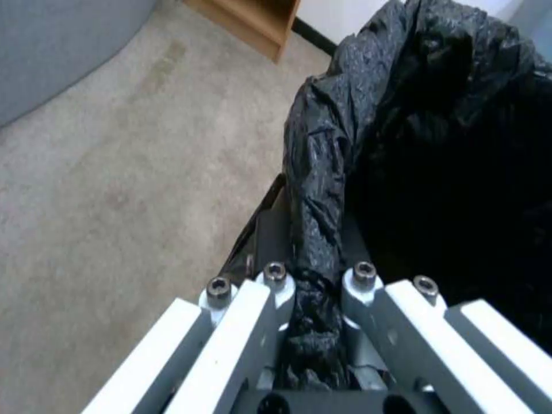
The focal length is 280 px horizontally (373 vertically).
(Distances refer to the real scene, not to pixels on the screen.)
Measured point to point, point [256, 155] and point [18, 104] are 465 millimetres apart.
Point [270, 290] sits 83 millimetres from the camera.
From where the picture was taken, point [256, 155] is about 725 millimetres away.
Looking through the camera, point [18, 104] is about 478 millimetres away.
